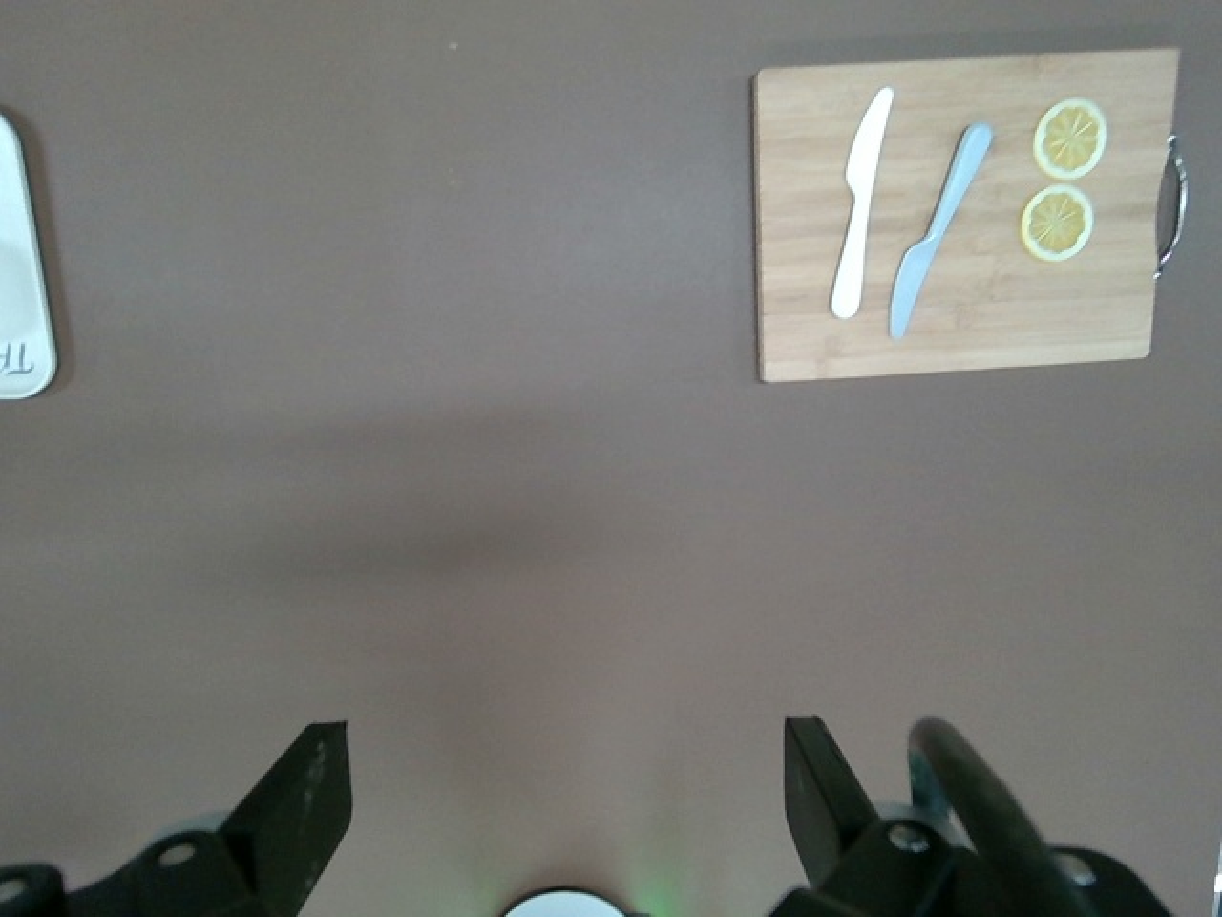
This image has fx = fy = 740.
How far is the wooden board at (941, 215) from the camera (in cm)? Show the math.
Real size ≈ 32.5 cm
Opposite edges: (759, 225), (1155, 205)
Size in the image = √((1155 - 759)² + (225 - 205)²) = 397 px
Depth = focal length · real size / size in the image = 740 · 32.5 / 397 = 60.6 cm
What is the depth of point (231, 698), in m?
0.65
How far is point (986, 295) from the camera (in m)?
0.60
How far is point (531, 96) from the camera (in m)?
0.56
